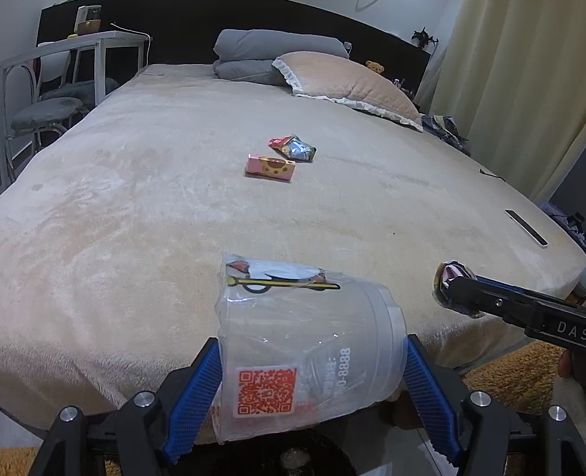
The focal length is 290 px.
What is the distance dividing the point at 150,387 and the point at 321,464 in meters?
0.439

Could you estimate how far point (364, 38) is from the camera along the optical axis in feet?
5.779

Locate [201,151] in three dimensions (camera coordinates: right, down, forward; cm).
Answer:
(-13.1, -12.5, 38.8)

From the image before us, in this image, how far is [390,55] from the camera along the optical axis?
1.886m

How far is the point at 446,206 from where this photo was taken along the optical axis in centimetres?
45.1

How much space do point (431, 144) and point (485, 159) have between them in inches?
34.61

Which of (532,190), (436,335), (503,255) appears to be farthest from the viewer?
(532,190)

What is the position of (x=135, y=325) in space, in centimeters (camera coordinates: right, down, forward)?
(-10.7, 5.6, 16.7)

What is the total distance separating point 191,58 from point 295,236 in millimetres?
1849

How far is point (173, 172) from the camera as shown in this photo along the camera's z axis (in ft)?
1.093

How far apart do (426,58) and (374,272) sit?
8.343 feet

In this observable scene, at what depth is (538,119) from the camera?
3.509ft

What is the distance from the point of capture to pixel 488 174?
3.033ft

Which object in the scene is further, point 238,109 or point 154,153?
point 238,109

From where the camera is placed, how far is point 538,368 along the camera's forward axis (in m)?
0.209

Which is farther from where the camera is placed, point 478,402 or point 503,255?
point 503,255

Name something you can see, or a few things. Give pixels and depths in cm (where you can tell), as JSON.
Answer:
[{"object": "crumpled snack packet", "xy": [294, 147], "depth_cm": 43.0}, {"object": "bed", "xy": [124, 218], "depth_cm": 24.3}, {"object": "clear plastic cup", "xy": [307, 353]}, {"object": "pink carton", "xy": [270, 167], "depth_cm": 36.4}, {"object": "dark flat strip", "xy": [525, 227], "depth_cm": 55.5}]

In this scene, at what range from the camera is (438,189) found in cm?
50.2
